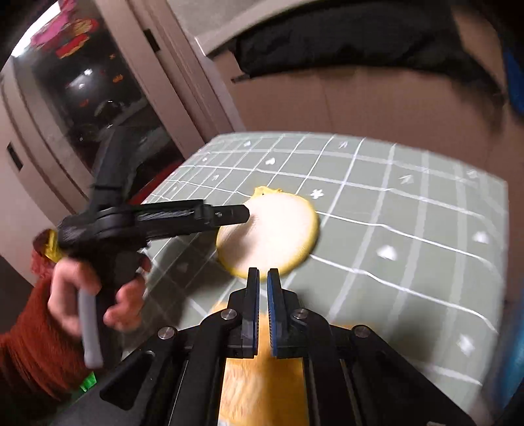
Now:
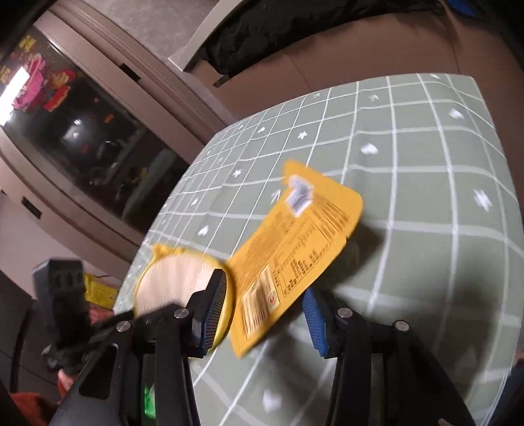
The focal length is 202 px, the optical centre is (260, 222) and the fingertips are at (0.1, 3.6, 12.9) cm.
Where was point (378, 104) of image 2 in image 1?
[407, 190]
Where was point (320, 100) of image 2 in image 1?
[346, 154]
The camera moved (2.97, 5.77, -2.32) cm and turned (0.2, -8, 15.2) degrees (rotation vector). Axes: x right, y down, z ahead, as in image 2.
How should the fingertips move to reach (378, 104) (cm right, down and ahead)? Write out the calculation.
Same point in image 1: (407, 190)
Lens distortion: significant, but it mostly cancels in the depth
Corrected for the turn = (407, 190) rotated by (-0.2, 8, -15.2) degrees = (439, 141)
Parallax in x = 439 − 378 = 61 px
Pixels from centre = 439 − 260 = 179 px
Depth = (focal length × move right − pixels from centre × move ahead) / parallax = (202 × 2.97 − 179 × (-2.32)) / 61 = (599.94 − (-415.28)) / 61 = 1015.22 / 61 = 16.6 cm
Right of the camera ≈ 12.9 cm
Down from the camera ≈ -13.0 cm
Offset = (right, down, depth) − fingertips = (12.9, -13.0, 16.6) − (0.1, 3.6, 12.9) = (12.8, -16.6, 3.7) cm
Between the fingers? no
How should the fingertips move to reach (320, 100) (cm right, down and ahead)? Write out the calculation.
Same point in image 1: (346, 154)
Lens distortion: too large to triangulate
Depth by eye ≈ 24.7 cm
Right of the camera ≈ 8.8 cm
Down from the camera ≈ -17.8 cm
Offset = (right, down, depth) − fingertips = (8.8, -17.8, 24.7) − (0.1, 3.6, 12.9) = (8.7, -21.4, 11.8) cm
Between the fingers? no
